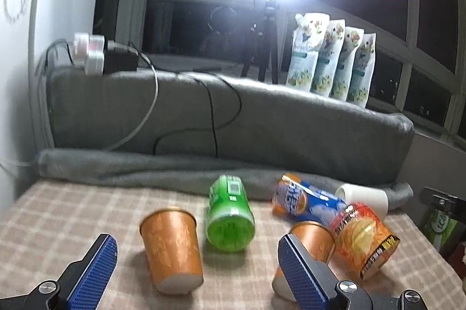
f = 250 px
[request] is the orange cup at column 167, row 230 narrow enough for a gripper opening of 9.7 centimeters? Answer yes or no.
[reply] yes
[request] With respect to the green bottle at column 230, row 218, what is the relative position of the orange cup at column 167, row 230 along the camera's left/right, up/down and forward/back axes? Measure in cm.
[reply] left: 7.3, down: 0.6, back: 3.9
